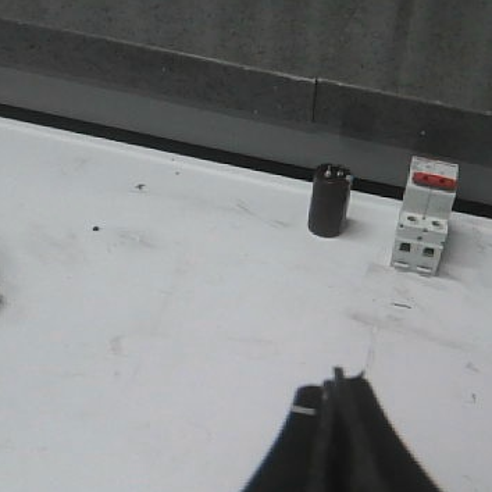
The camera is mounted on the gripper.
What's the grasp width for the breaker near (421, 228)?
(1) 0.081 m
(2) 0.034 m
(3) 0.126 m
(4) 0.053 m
2
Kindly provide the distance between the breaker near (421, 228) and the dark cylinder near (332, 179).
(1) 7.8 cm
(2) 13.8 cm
1
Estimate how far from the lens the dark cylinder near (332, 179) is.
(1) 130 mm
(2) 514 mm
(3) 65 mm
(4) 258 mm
2
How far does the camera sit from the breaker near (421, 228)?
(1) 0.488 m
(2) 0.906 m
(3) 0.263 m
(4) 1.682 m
1
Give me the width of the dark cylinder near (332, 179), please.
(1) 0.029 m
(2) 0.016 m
1
